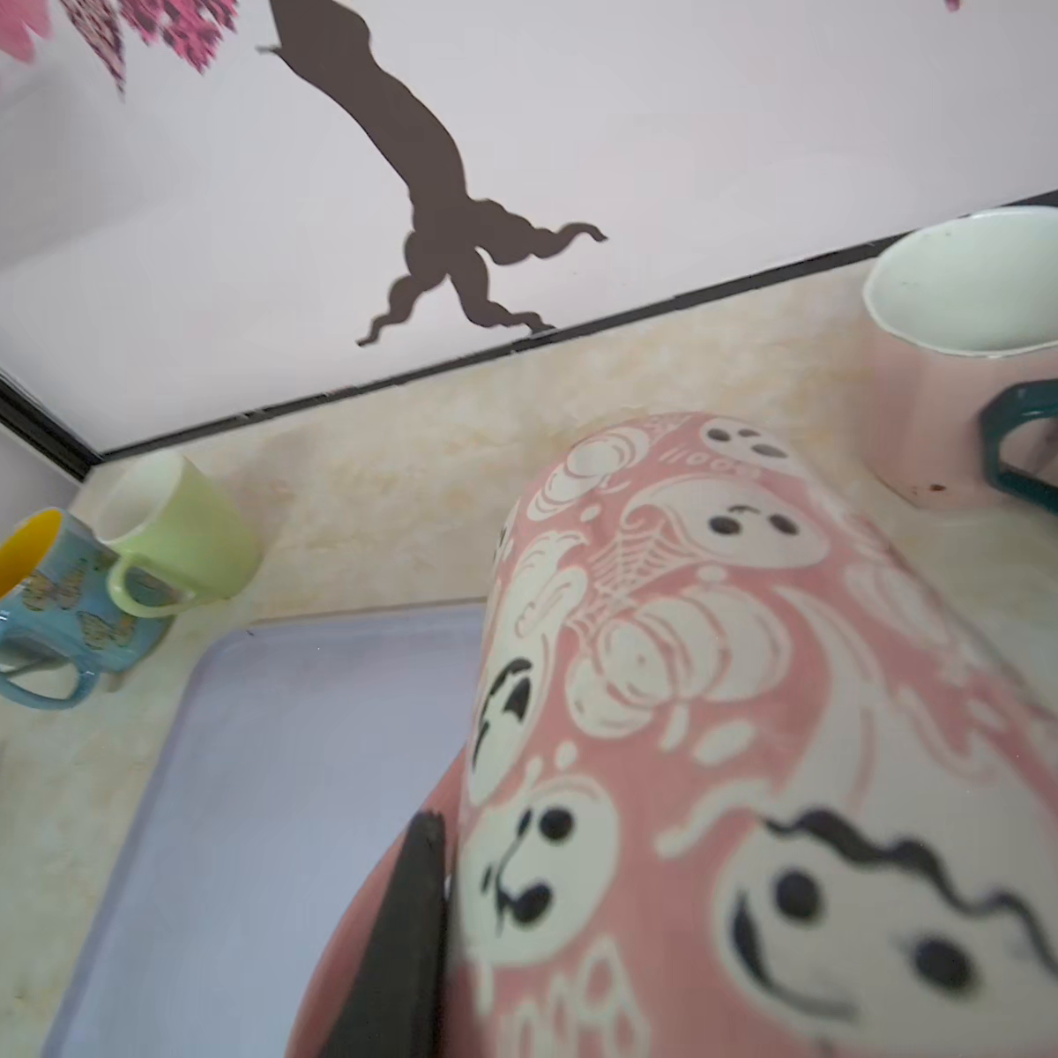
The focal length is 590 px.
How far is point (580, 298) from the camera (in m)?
0.521
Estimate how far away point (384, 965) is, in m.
0.066
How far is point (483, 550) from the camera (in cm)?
41.8
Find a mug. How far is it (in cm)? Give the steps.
Location: (1002, 295)
Opposite edges: (878, 258), (1032, 379)
Span in the image = √((1032 - 878)² + (379 - 258)²) = 196 px
Actual span ≈ 8.0 cm
Depth = focal length × actual span / span in the image = 590 × 8.0 / 196 = 24.1 cm
